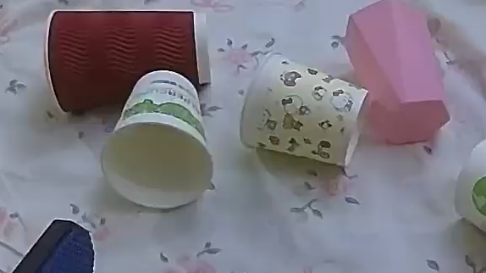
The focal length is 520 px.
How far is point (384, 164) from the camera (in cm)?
35.1
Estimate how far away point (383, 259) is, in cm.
29.6
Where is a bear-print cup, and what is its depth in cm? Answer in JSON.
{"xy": [303, 111], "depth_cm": 32.6}
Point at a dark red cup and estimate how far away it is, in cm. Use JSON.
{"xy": [96, 58], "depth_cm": 37.7}
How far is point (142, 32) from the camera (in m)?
0.390
